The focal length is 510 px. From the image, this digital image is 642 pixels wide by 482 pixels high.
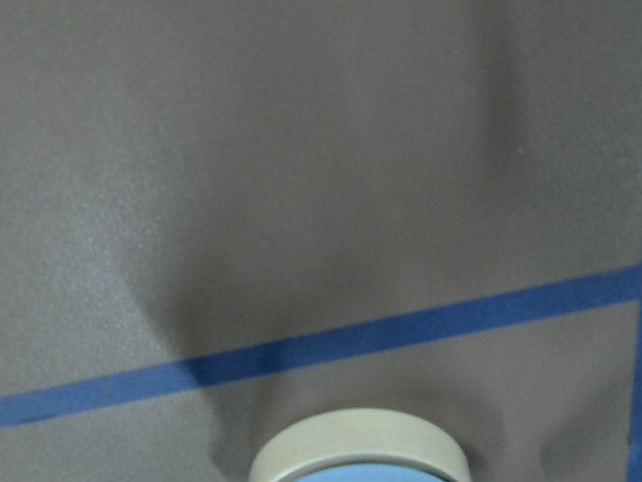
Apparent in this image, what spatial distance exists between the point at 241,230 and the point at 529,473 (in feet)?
0.44

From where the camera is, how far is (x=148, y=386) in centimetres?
15.2

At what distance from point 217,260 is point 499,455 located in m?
0.12

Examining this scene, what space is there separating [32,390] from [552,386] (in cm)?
15.7

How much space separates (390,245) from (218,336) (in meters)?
0.06

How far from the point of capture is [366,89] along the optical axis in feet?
0.35

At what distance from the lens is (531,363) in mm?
149

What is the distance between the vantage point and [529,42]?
4.08 inches

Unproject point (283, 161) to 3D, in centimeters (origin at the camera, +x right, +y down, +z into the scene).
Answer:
(-0.9, -1.8, 11.6)

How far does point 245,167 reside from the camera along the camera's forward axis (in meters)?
0.12

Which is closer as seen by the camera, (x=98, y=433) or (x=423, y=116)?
(x=423, y=116)

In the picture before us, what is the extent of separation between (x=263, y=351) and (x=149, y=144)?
0.07 m

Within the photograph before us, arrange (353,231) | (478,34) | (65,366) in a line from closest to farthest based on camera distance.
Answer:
1. (478,34)
2. (353,231)
3. (65,366)

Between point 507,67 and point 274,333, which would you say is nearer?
point 507,67

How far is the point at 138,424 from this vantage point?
0.527 ft

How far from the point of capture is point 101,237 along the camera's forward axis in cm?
12.6

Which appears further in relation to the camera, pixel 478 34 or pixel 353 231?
pixel 353 231

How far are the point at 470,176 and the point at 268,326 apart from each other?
6.7cm

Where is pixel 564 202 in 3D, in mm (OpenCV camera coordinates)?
(59, -9, 123)

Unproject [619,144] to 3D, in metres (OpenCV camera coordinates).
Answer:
(0.068, -0.022, 0.115)

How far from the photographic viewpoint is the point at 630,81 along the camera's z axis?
108mm

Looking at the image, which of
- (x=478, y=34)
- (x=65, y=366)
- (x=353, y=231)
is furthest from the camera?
(x=65, y=366)

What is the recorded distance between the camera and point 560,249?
0.13 metres
